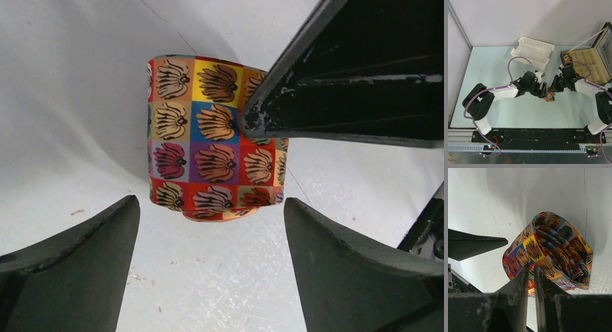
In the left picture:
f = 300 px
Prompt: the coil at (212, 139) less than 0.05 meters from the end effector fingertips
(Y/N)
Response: Y

